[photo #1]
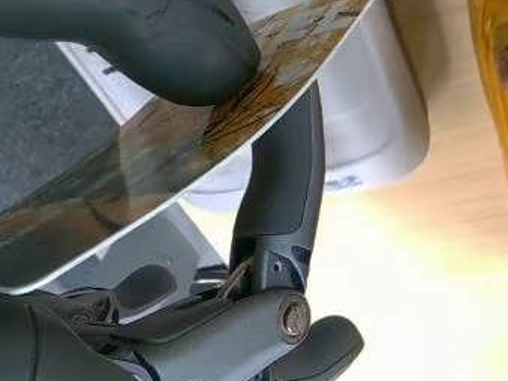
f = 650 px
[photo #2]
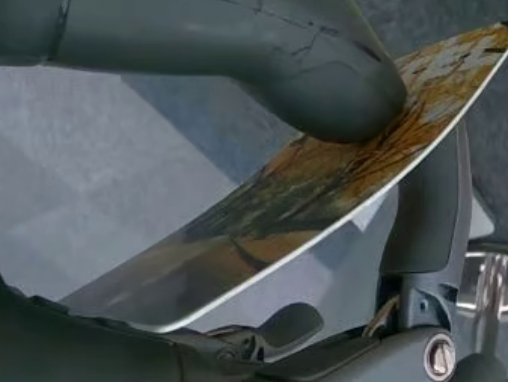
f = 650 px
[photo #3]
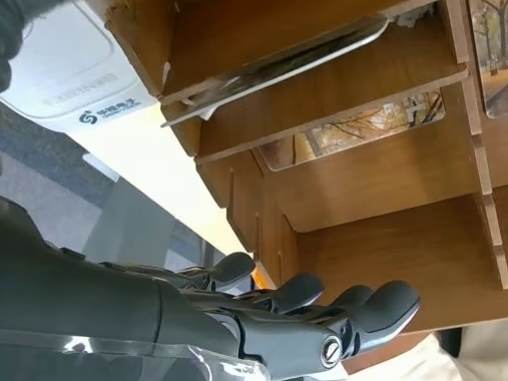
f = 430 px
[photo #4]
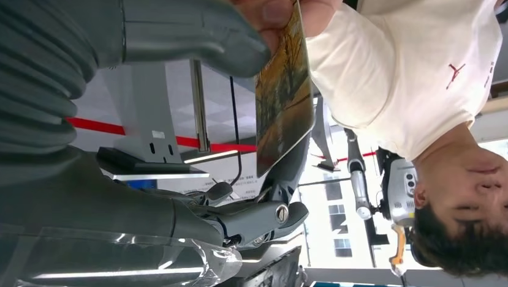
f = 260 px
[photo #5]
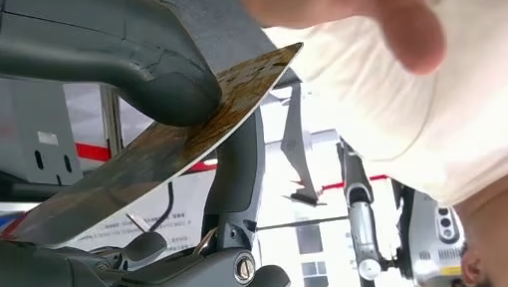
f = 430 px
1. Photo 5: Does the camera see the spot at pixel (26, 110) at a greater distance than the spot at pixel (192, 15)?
no
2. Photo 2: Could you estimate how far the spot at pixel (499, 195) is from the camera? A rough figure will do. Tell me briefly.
About 55 inches from the camera.
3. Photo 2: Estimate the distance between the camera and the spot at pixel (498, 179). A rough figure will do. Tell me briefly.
Around 53 inches.
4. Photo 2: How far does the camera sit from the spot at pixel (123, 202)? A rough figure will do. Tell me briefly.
Somewhere near 77 inches.
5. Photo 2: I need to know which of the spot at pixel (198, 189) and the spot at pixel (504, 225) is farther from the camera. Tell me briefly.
Farther: the spot at pixel (198, 189)
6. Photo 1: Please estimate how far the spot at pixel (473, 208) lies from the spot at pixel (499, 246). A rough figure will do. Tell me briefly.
Estimated: 1 inch.
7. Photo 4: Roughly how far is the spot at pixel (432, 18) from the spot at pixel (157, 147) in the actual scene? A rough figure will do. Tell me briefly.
~38 inches
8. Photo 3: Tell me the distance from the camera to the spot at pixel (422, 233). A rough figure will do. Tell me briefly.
8 inches or so.
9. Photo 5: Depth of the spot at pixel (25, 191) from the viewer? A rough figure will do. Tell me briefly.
Maybe 35 inches.
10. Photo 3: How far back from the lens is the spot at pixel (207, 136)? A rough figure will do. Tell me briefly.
Roughly 7 inches from the viewpoint.
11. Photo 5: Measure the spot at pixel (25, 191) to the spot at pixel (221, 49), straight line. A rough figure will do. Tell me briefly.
84 inches
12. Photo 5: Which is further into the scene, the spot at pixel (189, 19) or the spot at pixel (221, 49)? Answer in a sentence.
The more distant is the spot at pixel (221, 49).
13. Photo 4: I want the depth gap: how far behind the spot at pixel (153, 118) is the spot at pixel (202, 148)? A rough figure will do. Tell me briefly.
Looks like 12 inches.
